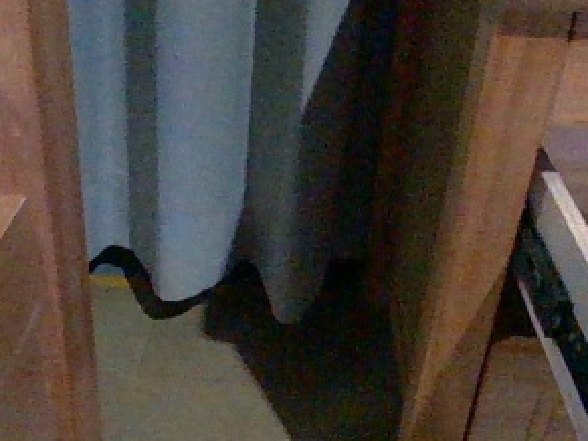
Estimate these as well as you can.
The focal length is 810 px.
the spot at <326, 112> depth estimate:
781 mm.
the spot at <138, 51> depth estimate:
786 mm.
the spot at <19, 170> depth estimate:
348 mm.
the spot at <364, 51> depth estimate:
783 mm.
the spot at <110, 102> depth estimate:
812 mm.
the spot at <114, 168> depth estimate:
867 mm.
